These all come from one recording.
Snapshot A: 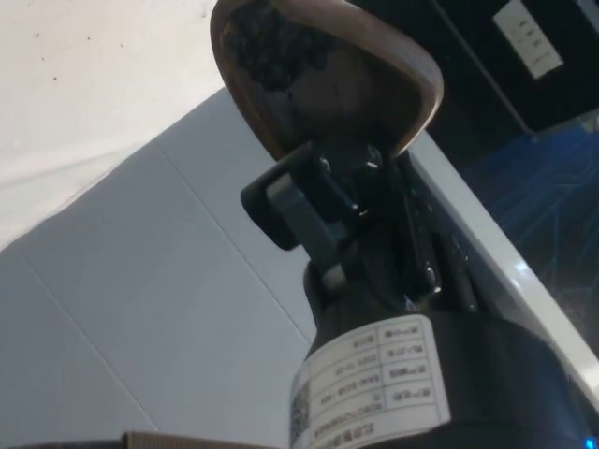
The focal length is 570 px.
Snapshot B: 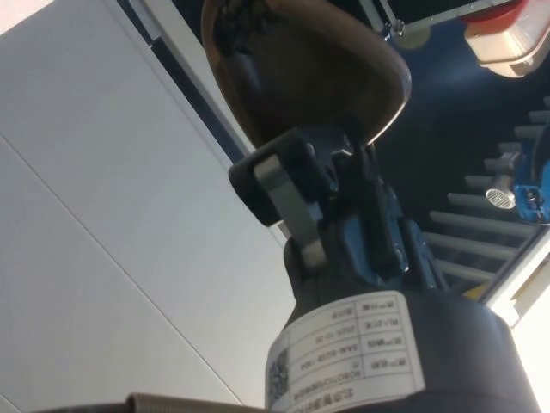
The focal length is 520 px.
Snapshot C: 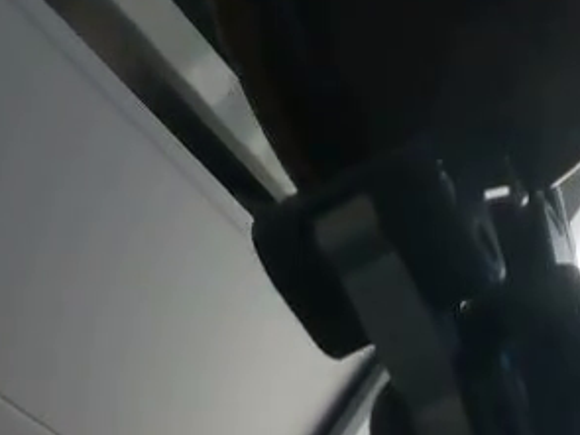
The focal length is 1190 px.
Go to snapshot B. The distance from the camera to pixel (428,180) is 3.92 m.
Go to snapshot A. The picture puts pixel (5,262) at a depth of 1.23 m.
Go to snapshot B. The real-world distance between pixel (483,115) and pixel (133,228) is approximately 3.35 m.
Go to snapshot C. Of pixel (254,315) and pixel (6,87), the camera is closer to pixel (6,87).
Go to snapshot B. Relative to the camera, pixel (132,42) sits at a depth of 1.24 m.
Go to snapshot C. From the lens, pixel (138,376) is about 1.68 m away.
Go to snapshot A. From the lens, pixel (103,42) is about 0.45 m away.
